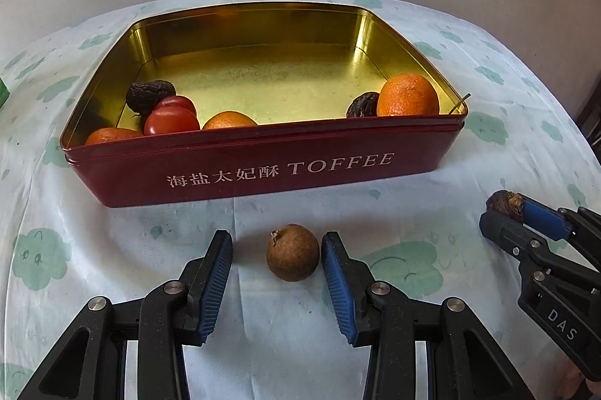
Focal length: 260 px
The round brown fruit seen at (x=291, y=247) is roughly 0.023m across.
Measured in 3D, the distance from the red tomato seen at (x=166, y=120) to the round brown fruit seen at (x=291, y=247) is 0.092m.
The round brown fruit seen at (x=291, y=247) lies at roughly 0.108m from the camera.
